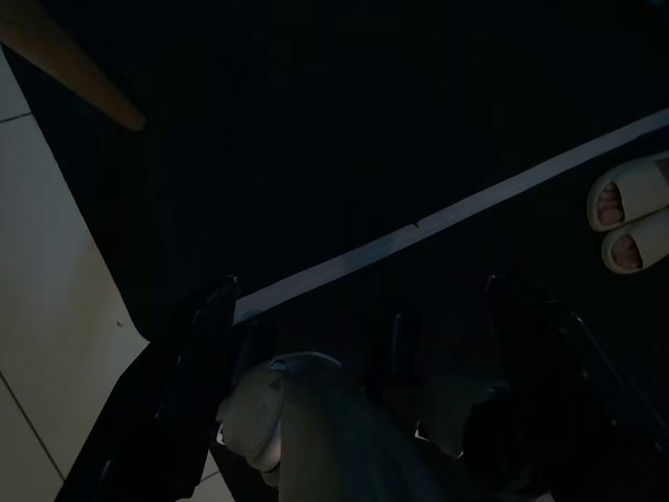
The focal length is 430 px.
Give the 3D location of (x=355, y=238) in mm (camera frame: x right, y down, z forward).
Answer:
(29, -17, 720)

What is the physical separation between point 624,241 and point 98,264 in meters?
0.945

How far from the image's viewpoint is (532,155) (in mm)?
811

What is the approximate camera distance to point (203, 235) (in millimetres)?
659

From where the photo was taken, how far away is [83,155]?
0.610 metres

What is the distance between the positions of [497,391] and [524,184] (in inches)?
20.55

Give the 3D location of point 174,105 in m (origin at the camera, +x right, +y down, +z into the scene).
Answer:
(-0.247, -0.216, 0.638)

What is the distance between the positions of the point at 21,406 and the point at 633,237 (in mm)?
1090

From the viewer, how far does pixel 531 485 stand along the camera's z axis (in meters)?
0.330

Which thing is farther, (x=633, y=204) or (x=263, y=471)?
(x=633, y=204)

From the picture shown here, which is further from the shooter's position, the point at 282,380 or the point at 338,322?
the point at 338,322

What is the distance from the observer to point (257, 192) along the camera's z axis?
26.49 inches

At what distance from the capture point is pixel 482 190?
781 millimetres

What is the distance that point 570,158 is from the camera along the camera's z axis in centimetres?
84.7

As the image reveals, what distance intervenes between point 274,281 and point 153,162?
0.842 ft

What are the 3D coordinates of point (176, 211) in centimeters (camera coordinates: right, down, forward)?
(-24.6, -5.7, 64.5)

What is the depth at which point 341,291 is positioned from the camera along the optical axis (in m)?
0.733

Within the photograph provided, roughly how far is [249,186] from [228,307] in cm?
58.9

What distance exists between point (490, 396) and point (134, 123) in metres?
0.569

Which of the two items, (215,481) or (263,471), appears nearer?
(263,471)

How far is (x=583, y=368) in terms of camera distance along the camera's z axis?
0.071 m

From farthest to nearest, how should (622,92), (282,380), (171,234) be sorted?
1. (622,92)
2. (171,234)
3. (282,380)

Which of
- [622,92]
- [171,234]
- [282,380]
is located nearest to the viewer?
[282,380]
